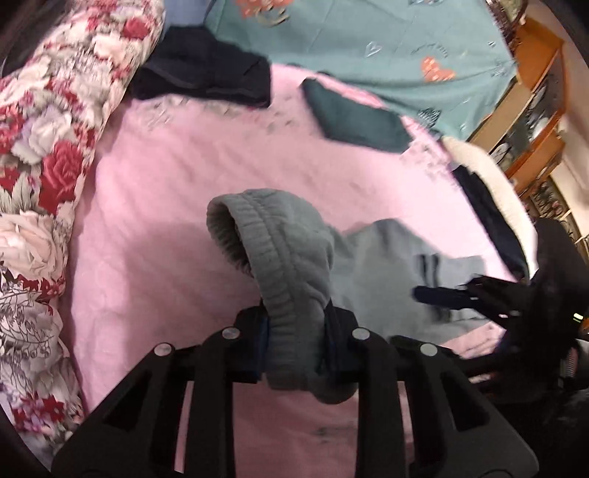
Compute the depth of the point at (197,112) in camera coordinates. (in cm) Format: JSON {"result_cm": 27.9}
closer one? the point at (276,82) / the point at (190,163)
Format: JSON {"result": "point at (190,163)"}
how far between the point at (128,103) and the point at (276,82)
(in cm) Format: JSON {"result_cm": 30.5}
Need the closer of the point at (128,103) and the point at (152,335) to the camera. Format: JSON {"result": "point at (152,335)"}
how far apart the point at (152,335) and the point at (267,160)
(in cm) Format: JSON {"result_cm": 24.1}
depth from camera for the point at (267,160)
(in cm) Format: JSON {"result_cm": 28.6}
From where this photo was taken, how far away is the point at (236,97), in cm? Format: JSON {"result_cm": 31.7}
